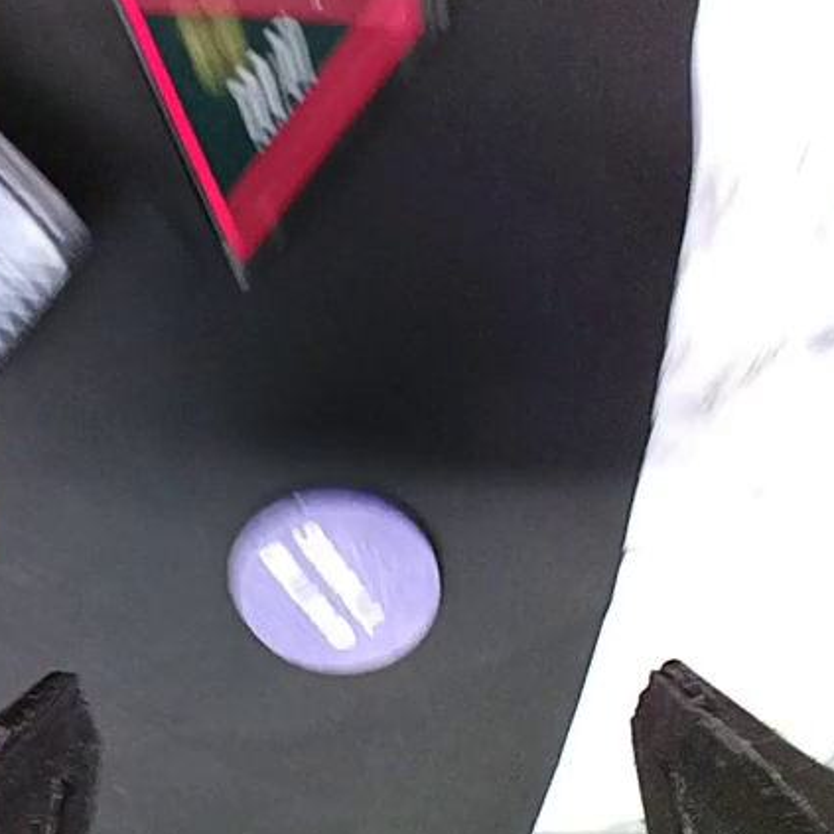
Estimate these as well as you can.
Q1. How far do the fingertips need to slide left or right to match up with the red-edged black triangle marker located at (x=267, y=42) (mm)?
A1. 18 mm left.

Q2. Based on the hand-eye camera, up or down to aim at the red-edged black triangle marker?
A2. Up.

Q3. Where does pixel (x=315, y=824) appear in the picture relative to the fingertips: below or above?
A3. Below.

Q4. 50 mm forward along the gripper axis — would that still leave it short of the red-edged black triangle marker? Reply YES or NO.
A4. YES.

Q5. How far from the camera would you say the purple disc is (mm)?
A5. Around 147 mm.

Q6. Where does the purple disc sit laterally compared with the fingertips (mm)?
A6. 6 mm left.

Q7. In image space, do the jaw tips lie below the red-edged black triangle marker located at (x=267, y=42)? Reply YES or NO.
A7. YES.

